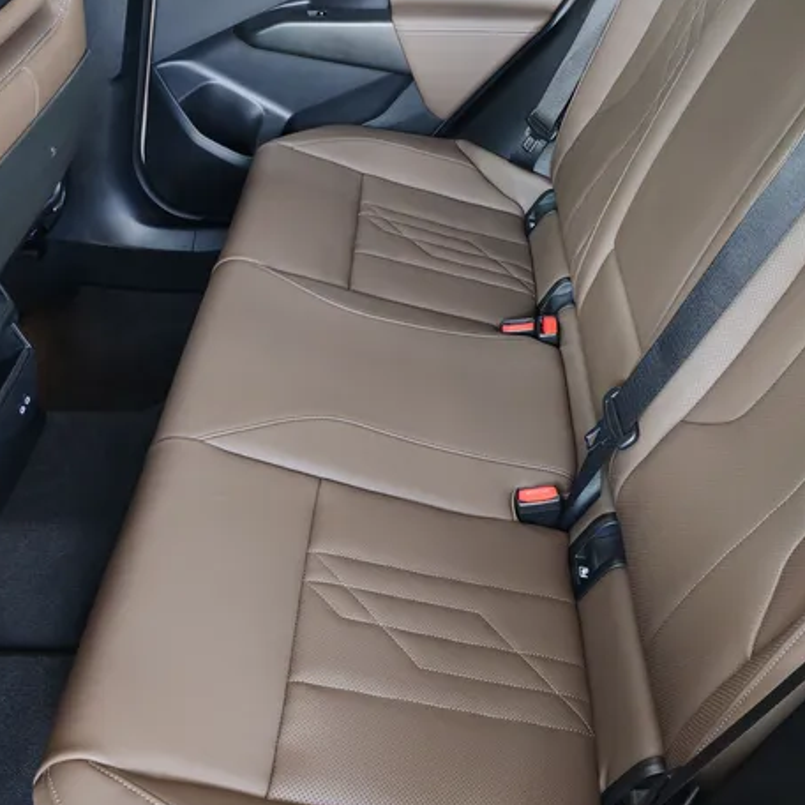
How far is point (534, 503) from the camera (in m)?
1.15
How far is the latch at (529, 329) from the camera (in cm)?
145.8
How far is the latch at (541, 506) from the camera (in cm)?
116.3
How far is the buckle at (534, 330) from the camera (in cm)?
145.8
